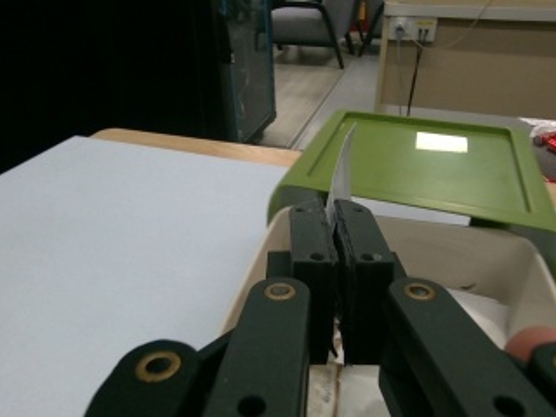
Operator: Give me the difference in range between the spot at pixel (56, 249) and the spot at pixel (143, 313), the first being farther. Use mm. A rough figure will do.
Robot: Approx. 71 mm
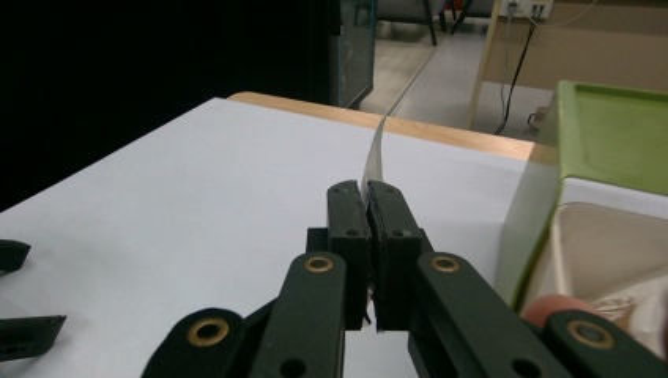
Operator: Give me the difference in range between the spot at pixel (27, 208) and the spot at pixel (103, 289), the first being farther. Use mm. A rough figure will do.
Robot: Approx. 79 mm
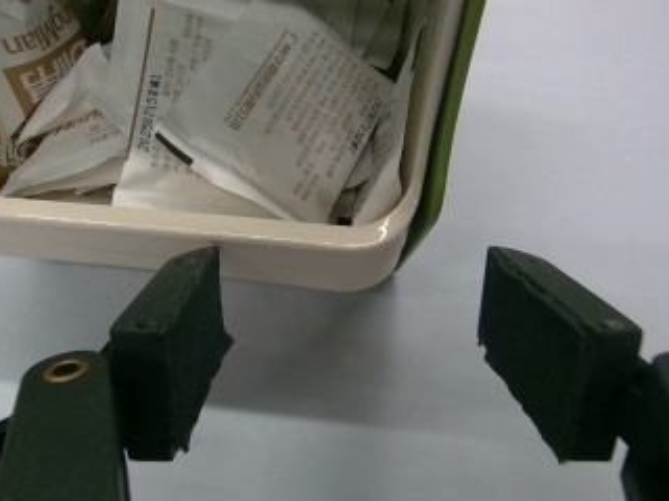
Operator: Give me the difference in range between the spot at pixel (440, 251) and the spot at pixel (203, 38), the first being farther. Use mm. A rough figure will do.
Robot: Approx. 59 mm
